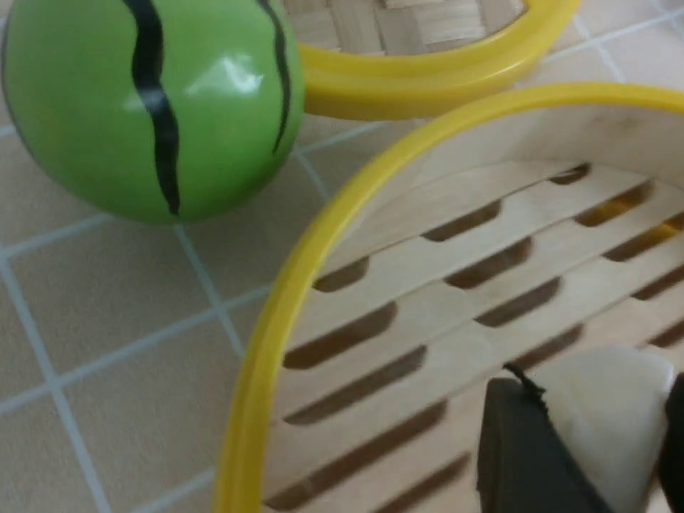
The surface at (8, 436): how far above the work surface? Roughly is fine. roughly 0.00m
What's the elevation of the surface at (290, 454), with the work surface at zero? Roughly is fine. roughly 0.03m
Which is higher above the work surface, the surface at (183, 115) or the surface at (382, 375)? the surface at (183, 115)
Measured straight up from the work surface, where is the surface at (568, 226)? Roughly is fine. roughly 0.03m
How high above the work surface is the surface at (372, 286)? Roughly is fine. roughly 0.03m
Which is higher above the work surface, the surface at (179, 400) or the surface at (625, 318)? the surface at (625, 318)
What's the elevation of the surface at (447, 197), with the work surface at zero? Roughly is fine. roughly 0.03m
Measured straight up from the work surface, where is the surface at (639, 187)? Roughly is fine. roughly 0.03m
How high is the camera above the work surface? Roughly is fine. roughly 0.19m
